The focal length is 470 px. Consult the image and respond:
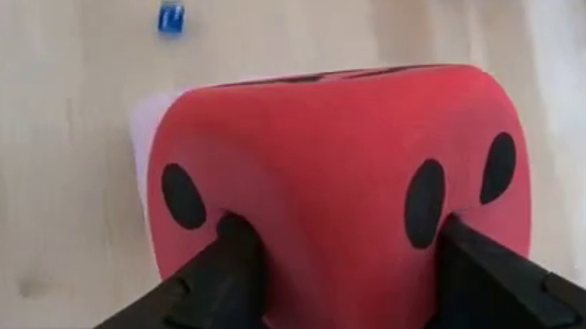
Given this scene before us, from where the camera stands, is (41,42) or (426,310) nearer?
(426,310)

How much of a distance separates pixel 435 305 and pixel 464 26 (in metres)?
0.30

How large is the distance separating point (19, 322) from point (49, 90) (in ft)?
0.40

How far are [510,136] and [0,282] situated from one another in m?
0.25

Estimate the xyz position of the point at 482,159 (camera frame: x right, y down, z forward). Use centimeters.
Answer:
(4.5, -0.1, 10.8)

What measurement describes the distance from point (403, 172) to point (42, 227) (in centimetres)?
22.5

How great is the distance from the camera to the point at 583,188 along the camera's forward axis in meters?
0.37

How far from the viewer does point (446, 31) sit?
33.8cm

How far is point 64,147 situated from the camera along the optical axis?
256 millimetres

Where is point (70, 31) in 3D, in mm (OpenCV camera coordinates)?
(-123, -74, 260)

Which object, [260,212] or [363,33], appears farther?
[363,33]

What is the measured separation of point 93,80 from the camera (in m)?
0.26

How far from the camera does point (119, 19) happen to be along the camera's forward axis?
0.27 metres

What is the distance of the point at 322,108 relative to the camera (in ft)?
0.30

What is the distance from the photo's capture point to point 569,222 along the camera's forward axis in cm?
36.3

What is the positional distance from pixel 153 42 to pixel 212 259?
0.22m

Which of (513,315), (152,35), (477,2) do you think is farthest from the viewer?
(477,2)

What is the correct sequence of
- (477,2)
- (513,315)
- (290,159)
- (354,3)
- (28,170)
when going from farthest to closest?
1. (477,2)
2. (354,3)
3. (28,170)
4. (290,159)
5. (513,315)

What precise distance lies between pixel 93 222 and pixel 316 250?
0.20 m

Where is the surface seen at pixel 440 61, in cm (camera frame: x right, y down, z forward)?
(10.7, -7.5, 33.5)

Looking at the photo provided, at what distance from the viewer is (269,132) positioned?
0.304 feet

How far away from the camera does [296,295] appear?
3.62 inches

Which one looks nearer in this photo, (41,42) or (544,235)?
(41,42)
